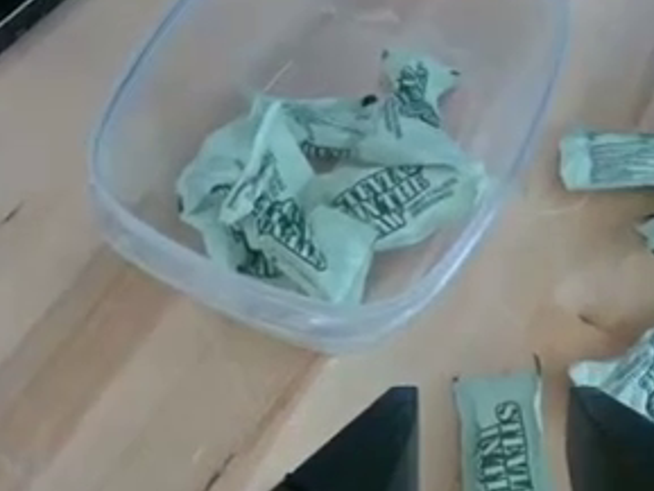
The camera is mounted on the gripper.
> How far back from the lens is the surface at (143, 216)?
8.9 in
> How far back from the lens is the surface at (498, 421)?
7.3 in
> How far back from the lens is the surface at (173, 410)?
7.7 in
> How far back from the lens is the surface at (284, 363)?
8.0 in
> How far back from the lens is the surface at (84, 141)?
9.3 in
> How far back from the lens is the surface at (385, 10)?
10.6 in
